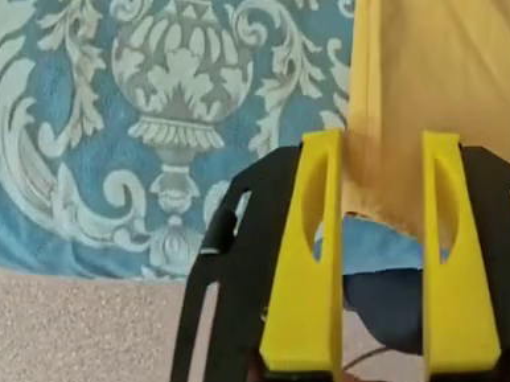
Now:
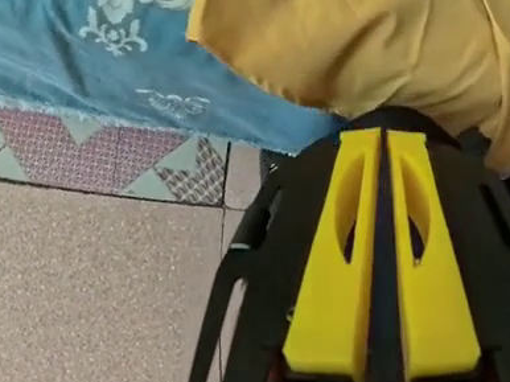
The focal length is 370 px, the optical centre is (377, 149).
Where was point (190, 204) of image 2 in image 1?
hidden
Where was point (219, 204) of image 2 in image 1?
hidden
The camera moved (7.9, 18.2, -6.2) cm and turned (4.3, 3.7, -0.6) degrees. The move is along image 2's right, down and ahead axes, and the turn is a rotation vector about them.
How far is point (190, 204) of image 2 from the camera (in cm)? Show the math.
Same point in image 1: hidden, so can't triangulate
Depth ≈ 73.2 cm
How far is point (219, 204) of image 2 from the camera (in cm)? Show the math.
Same point in image 1: hidden, so can't triangulate
Depth ≈ 76.8 cm
